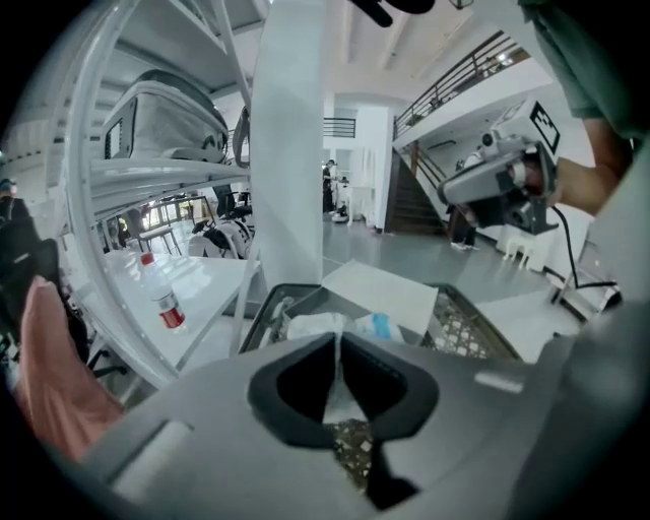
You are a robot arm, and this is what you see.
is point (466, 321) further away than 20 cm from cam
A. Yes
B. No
A
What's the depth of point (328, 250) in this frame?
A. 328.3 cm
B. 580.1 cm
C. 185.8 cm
C
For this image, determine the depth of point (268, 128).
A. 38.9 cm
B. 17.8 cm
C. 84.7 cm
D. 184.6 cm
A
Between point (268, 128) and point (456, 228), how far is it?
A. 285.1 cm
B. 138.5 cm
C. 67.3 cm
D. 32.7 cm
A
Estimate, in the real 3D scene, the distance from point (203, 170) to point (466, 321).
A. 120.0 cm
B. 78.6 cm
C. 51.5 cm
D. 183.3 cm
B
